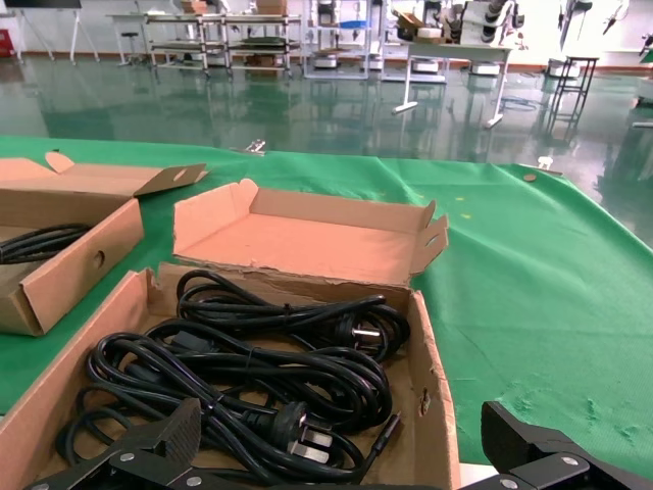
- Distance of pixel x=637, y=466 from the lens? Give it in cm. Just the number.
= 25.1
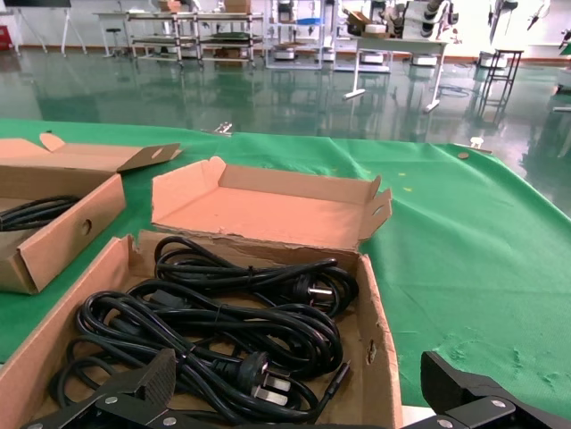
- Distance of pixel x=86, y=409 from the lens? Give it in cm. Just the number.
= 9.8
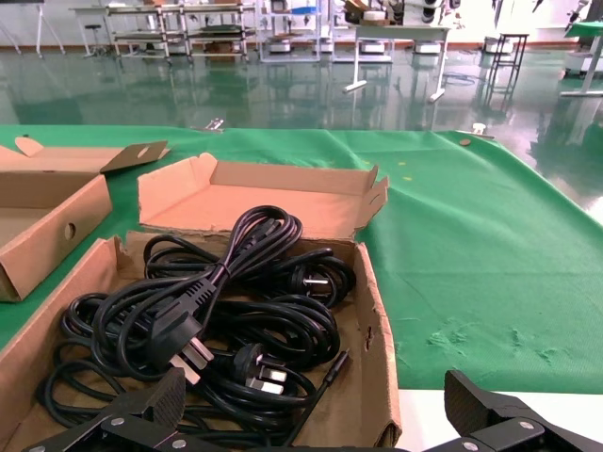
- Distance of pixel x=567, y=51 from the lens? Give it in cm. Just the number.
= 463.1
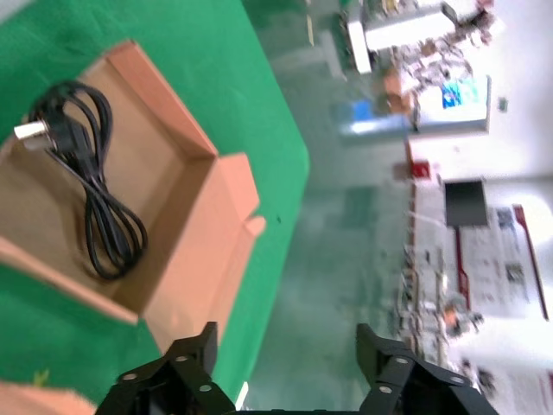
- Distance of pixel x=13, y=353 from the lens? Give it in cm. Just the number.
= 29.6
